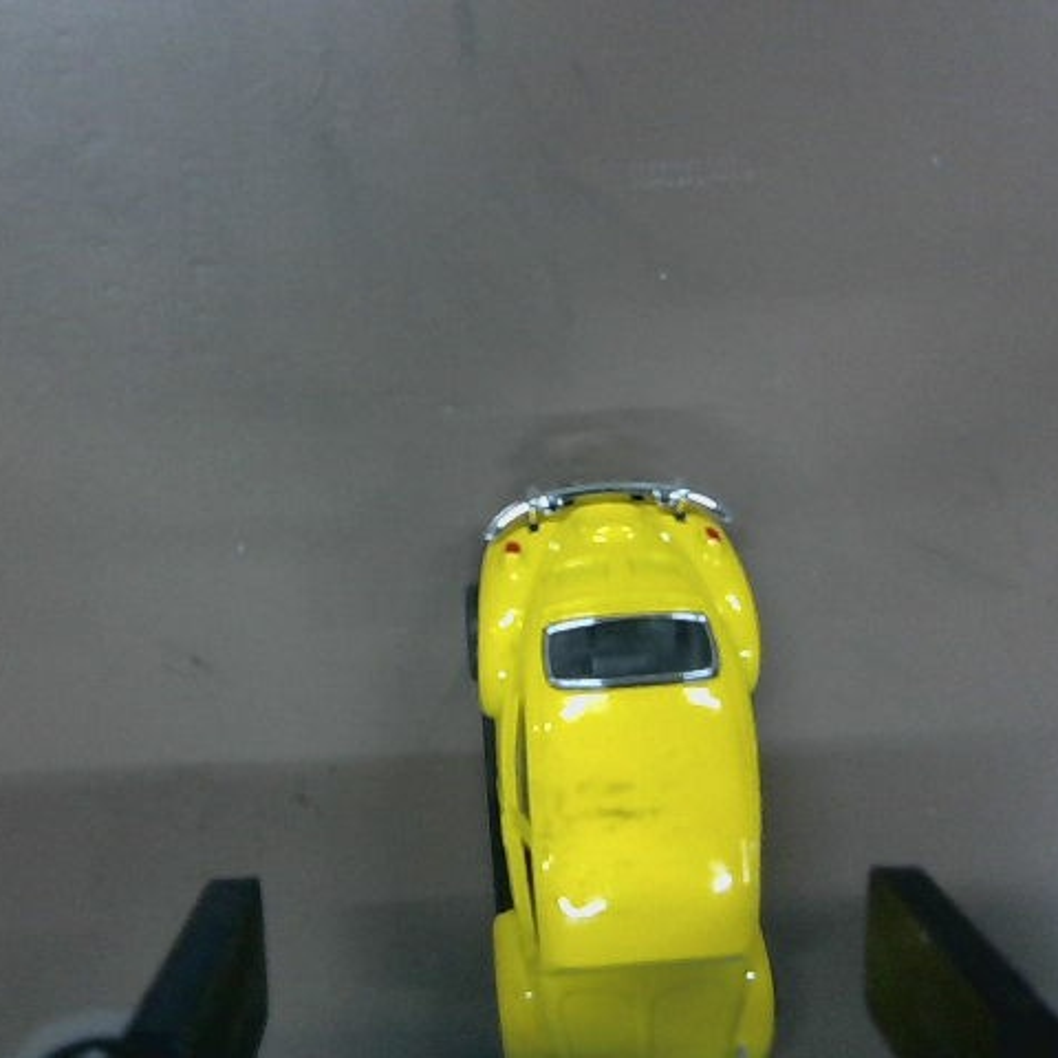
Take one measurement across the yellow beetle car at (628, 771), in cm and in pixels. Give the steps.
Actual size ≈ 4.2 cm
Edge pixels: (491, 777), (757, 767)
Size in the image = √((757 - 491)² + (777 - 767)²) = 266 px
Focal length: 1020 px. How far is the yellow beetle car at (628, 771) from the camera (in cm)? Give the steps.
Distance from the camera = focal length × actual size / size in the image = 1020 × 4.2 / 266 = 16.1 cm
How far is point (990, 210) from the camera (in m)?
0.176
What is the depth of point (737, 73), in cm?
17.3
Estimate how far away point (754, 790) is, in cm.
15.3
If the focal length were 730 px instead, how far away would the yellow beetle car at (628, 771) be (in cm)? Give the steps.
Distance from the camera = focal length × actual size / size in the image = 730 × 4.2 / 266 = 11.5 cm
